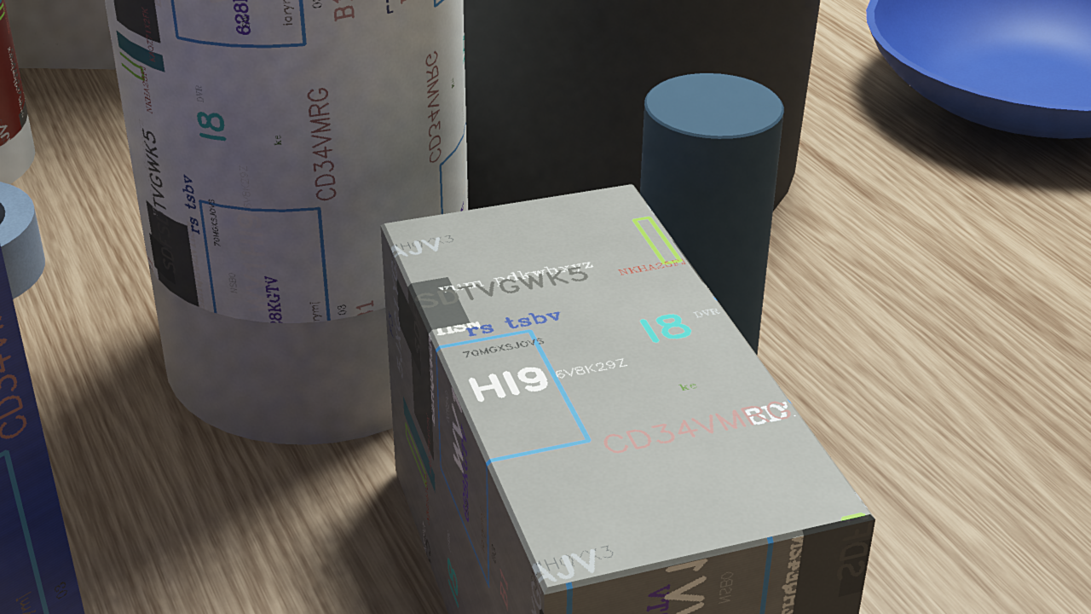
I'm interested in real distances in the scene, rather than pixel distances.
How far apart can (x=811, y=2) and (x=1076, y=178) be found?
12.6 centimetres

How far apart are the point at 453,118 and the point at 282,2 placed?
0.06m

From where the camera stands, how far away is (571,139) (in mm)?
454

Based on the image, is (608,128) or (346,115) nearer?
(346,115)

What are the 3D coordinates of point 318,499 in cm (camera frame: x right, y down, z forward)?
(-5.8, 4.9, 39.6)

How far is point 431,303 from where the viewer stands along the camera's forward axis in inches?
13.15

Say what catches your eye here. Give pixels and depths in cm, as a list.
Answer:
- box (600,425): 30.0 cm

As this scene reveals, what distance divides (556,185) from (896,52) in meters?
0.16

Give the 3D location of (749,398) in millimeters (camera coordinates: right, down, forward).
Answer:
(41, 18, 308)

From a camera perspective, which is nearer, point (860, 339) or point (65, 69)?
point (860, 339)

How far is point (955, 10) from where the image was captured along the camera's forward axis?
2.019ft

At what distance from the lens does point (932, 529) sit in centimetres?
38.9

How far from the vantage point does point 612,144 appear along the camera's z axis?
0.46m

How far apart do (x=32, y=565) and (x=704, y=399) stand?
0.13 meters

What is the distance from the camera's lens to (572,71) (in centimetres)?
44.1

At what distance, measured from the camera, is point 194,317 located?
0.40 metres

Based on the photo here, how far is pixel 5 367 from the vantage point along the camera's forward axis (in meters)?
0.26

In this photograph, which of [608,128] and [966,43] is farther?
[966,43]
